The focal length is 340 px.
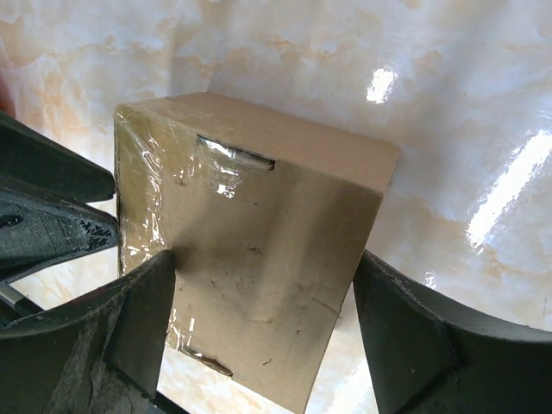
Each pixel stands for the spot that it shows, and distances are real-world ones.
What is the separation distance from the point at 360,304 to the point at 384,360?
3.0 centimetres

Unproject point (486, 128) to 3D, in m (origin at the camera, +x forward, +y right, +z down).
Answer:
(0.134, 0.084, -0.032)

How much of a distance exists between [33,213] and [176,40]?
108mm

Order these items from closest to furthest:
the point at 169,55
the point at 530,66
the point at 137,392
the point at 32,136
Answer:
the point at 137,392
the point at 530,66
the point at 32,136
the point at 169,55

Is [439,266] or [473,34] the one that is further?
[439,266]

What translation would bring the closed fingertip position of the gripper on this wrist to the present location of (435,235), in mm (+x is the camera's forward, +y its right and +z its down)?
(8, 78, -8)

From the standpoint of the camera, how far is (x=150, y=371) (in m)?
0.11

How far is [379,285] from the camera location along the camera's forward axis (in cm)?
11.0

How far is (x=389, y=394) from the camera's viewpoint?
10.1cm

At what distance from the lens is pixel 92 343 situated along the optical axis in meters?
0.07

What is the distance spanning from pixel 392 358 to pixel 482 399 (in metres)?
0.04

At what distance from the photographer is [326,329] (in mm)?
126

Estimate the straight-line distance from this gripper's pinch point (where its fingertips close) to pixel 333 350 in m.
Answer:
0.10

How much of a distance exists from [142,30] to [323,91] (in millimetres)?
104

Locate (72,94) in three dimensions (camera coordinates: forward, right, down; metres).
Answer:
(0.212, -0.129, -0.073)

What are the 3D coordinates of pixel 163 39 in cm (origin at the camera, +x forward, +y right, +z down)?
(17.4, -5.8, -8.9)

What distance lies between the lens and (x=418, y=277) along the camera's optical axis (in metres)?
0.17

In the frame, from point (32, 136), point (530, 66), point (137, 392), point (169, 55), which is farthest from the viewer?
point (169, 55)

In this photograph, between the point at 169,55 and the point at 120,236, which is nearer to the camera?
the point at 120,236

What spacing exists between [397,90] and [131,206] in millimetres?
121

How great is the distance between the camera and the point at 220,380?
0.26m

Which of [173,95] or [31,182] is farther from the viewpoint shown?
[173,95]

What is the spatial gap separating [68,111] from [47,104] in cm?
2.0

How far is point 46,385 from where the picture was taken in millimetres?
60

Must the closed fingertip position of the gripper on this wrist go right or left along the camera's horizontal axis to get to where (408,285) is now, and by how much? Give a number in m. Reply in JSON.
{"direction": "right", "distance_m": 0.043}

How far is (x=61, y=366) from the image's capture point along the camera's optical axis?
0.06 metres

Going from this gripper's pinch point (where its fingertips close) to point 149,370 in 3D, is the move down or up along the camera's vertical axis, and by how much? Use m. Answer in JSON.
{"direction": "down", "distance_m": 0.032}
